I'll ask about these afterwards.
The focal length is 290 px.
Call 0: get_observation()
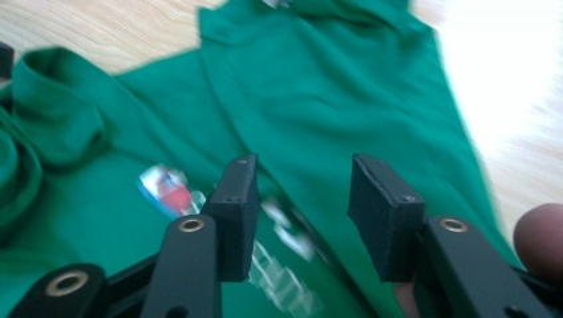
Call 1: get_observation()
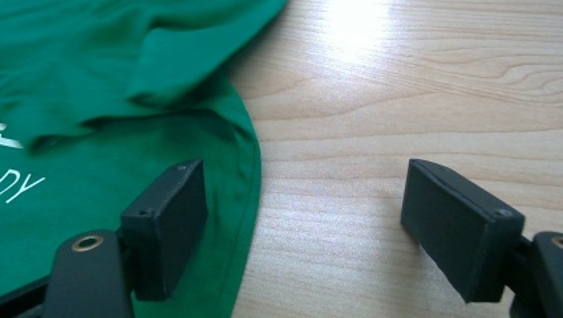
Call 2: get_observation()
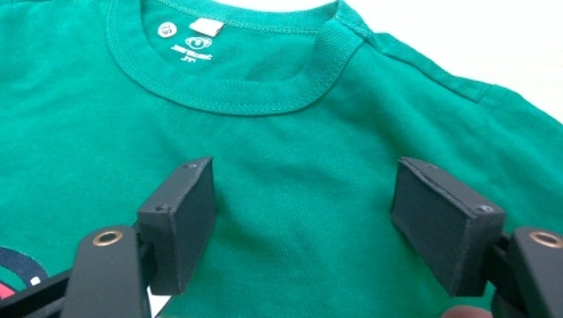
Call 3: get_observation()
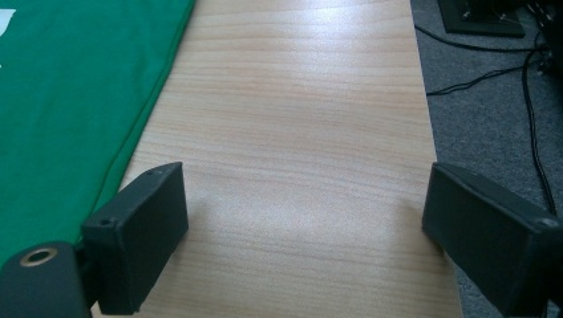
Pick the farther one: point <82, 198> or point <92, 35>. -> point <92, 35>
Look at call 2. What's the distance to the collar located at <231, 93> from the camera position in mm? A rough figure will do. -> 133 millimeters
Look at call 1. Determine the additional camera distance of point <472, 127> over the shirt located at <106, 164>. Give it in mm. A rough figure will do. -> 26 millimeters
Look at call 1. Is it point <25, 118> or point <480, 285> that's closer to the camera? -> point <480, 285>
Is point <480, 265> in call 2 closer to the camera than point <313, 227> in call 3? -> yes
